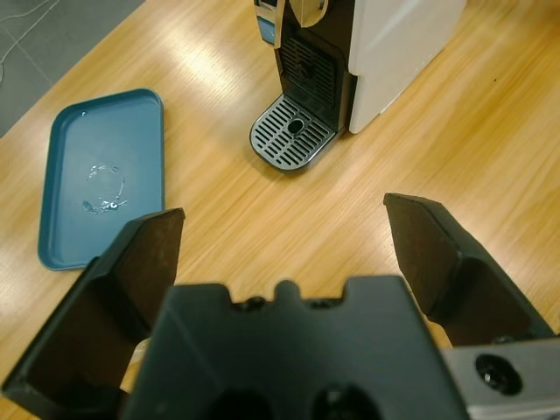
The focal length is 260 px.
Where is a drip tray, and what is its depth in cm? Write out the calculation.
Pixel: (289, 136)
Edges: (264, 159), (310, 114)
Span in the image = √((310 - 264)² + (159 - 114)²) = 64 px
Real span ≈ 7.3 cm
Distance from the camera = focal length · real span / span in the image = 260 · 7.3 / 64 = 29.7 cm
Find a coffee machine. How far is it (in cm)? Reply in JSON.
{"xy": [348, 54], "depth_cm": 18.8}
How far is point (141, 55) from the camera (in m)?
0.388
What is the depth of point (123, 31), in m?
0.404
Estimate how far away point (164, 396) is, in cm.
4.0
